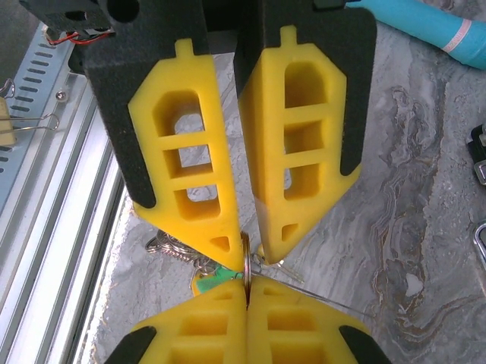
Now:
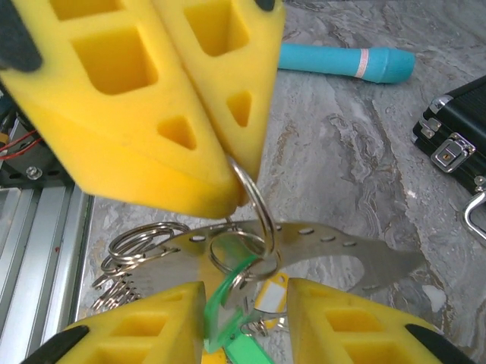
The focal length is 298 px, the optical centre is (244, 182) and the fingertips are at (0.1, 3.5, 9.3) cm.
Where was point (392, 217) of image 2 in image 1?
[409, 207]
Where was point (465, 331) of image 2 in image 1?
[424, 317]
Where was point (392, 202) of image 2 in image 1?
[416, 194]
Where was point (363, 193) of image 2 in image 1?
[393, 178]
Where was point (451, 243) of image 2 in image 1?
[451, 247]
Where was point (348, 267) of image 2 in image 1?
[352, 237]
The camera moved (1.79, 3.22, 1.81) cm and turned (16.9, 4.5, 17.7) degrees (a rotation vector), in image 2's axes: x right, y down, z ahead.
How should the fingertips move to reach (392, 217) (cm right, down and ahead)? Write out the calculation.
In image 1: (409, 207)
Lens distortion: small
Without the rotation = (409, 207) rotated by (-16.9, -4.5, -17.7) degrees = (399, 246)
Disparity in y = 246 - 217 = 29 px
Pixels from centre = 246 - 182 = 64 px
Depth = (focal length * move down - pixels from centre * move ahead) / disparity = (298 * 3.22 - 64 * 1.81) / 29 = (959.56 - 115.84) / 29 = 843.72 / 29 = 29.1 cm
Right of the camera ≈ 14.6 cm
Down from the camera ≈ 3.5 cm
From the fingertips = (right, down, depth) - fingertips = (14.6, 3.5, 29.1) - (0.1, 3.5, 9.3) = (14.5, 0.0, 19.8) cm
Between the fingers? no
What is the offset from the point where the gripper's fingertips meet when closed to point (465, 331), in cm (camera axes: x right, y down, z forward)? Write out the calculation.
In image 1: (424, 317)
Lens distortion: small
Without the rotation = (424, 317) rotated by (-16.9, -4.5, -17.7) degrees = (469, 359)
Disparity in y = 359 - 331 = 28 px
Pixels from centre = 359 - 182 = 177 px
Depth = (focal length * move down - pixels from centre * move ahead) / disparity = (298 * 3.22 - 177 * 1.81) / 28 = (959.56 - 320.37) / 28 = 639.19 / 28 = 22.8 cm
Right of the camera ≈ 17.1 cm
Down from the camera ≈ 11.6 cm
From the fingertips = (right, down, depth) - fingertips = (17.1, 11.6, 22.8) - (0.1, 3.5, 9.3) = (17.0, 8.1, 13.5) cm
Between the fingers? no
